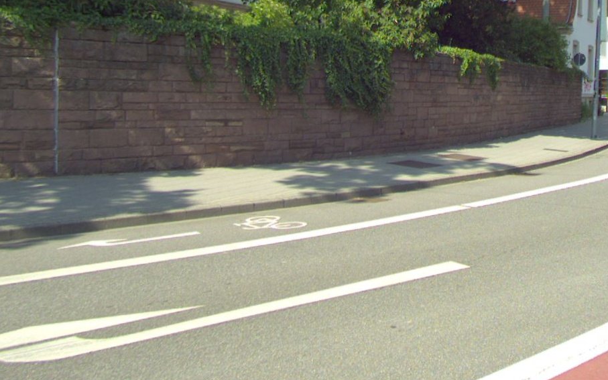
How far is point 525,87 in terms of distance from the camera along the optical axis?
2218 centimetres

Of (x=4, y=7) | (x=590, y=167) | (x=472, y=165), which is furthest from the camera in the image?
(x=590, y=167)

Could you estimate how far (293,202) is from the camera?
31.6 ft

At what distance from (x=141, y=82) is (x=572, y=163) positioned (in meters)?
9.99

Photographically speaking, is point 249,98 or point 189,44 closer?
point 189,44

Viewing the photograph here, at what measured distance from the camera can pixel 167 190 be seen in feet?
32.2

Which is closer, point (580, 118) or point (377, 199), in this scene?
point (377, 199)

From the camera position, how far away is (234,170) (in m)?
11.8

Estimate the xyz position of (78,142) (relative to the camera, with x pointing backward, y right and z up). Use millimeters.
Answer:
(-10788, -3540, 744)

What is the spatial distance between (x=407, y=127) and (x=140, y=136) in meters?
6.77

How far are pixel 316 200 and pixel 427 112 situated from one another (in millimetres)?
7168

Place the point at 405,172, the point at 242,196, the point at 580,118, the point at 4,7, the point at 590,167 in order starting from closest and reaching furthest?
the point at 242,196
the point at 4,7
the point at 405,172
the point at 590,167
the point at 580,118

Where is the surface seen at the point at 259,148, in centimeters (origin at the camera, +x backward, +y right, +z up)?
(-1268, -82, 76)

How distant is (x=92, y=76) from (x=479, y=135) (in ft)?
38.0

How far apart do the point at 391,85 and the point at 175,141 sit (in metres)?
5.04

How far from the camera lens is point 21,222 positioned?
7.70 m

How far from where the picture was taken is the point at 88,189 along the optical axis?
9.69 meters

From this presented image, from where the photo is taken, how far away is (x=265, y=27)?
40.7ft

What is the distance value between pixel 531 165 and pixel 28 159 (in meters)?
10.0

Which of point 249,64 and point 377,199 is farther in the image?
point 249,64

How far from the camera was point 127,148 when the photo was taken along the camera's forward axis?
36.9 feet

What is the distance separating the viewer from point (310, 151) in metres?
13.5

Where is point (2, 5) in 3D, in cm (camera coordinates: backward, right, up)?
(-1029, -459, 273)
